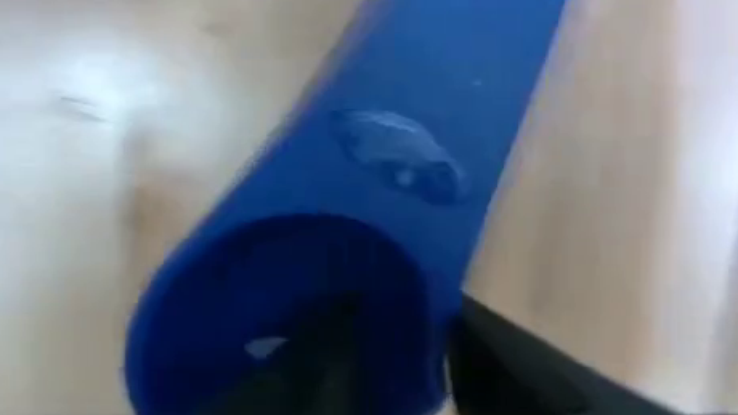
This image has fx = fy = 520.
Can you tell if pixel 267,375 is more than 120 mm away from the camera? Return a boolean.
false
Report the depth value at pixel 166,104. Roughly is fine.
roughly 99 mm
Depth of pixel 233,322 from the viewer? Roughly is fine.
roughly 95 mm
If you stretched a string from pixel 233,322 straight to pixel 480,71, how long would it be? Roughly is fine.
roughly 64 mm
Identify whichever of pixel 733,321 and pixel 480,71 lies farther from the camera.
pixel 733,321
Could you tell me how far apart pixel 267,375 and pixel 166,104 really are? Roughly is fine.
roughly 59 mm
